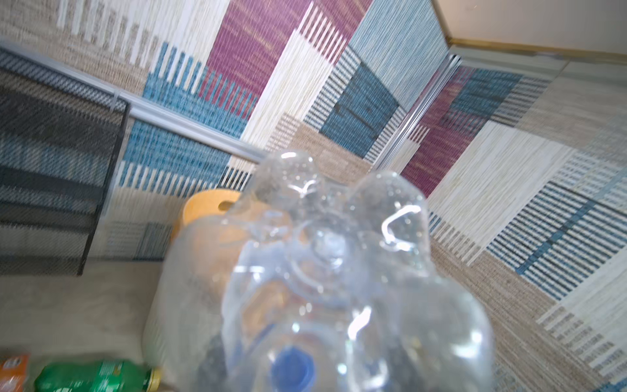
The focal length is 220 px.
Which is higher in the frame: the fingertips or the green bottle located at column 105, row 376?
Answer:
the fingertips
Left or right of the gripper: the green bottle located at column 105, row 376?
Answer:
left
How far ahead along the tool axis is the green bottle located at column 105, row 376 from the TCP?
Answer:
4.8in
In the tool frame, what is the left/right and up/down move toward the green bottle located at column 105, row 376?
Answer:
left 11.7in and down 12.0in
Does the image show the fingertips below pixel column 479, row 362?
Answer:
no
